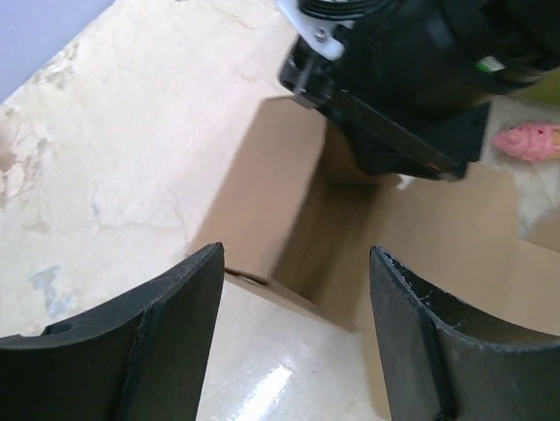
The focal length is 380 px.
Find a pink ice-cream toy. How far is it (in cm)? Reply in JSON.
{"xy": [528, 142], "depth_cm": 32.5}
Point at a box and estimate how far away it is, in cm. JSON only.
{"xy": [297, 217], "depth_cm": 18.3}
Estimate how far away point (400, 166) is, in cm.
21.5
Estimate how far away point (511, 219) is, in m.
0.325
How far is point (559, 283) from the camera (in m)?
0.303
